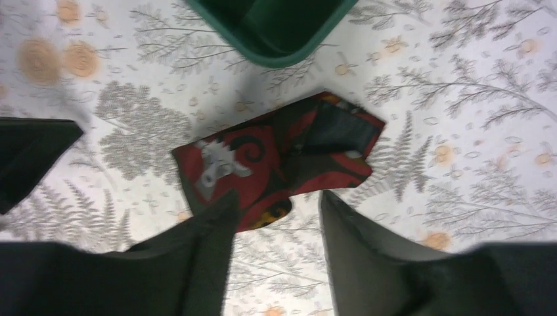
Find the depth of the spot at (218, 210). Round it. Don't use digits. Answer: Eleven centimetres
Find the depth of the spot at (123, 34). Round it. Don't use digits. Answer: Twenty-four centimetres
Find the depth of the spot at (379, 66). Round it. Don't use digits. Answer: Twenty-two centimetres
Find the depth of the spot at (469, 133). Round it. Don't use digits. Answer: Twenty-three centimetres
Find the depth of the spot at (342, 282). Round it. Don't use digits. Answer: Ten centimetres
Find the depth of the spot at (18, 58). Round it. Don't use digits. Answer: Twenty-five centimetres
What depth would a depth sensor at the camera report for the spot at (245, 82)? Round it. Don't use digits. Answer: Twenty-four centimetres
